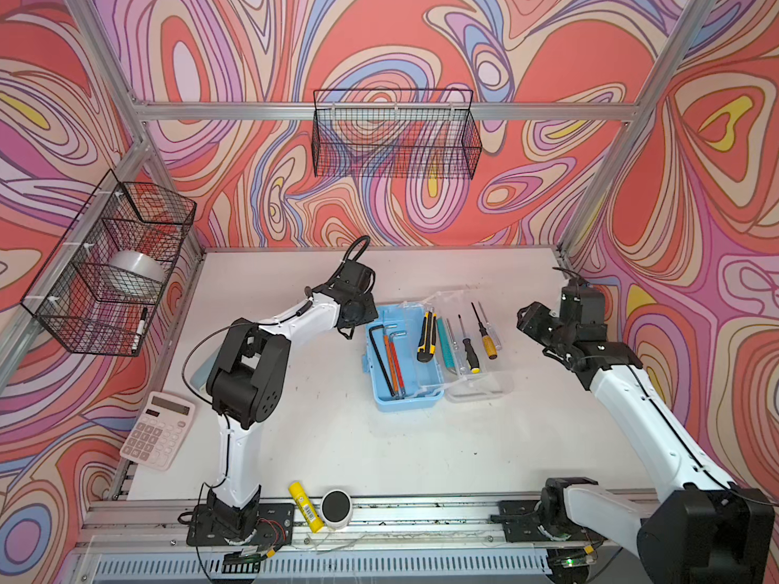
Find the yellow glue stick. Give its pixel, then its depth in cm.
(316, 522), 73.2 cm
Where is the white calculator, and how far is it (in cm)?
(159, 422), 85.8 cm
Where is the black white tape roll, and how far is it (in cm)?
(335, 505), 72.4 cm
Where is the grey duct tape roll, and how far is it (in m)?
(138, 262), 0.755 m
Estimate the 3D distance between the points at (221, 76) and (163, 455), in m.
0.849
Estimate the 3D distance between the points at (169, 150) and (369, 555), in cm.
104.2
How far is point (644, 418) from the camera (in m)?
0.481
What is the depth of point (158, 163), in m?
1.008
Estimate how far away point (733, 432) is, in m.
0.698
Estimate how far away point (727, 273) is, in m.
0.714
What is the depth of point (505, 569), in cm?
70.9
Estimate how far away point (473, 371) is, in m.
0.832
